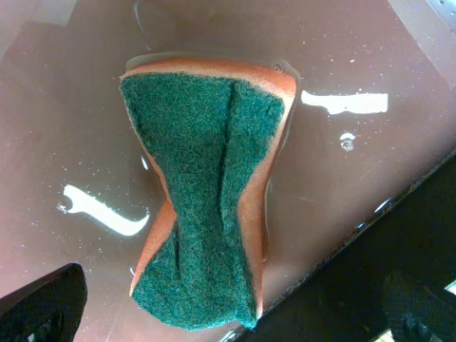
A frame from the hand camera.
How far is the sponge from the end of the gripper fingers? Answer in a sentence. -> The distance from the fingertips to the sponge is 5.4cm.
